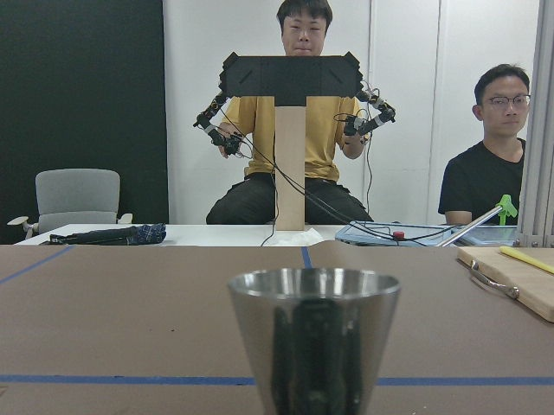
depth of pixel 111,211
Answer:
7.6 ft
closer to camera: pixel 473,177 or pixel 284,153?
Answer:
pixel 284,153
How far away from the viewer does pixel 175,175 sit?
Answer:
8.3 ft
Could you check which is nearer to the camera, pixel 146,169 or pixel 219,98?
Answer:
pixel 219,98
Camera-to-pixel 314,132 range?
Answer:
5.6 ft
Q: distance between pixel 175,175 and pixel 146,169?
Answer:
0.7 ft
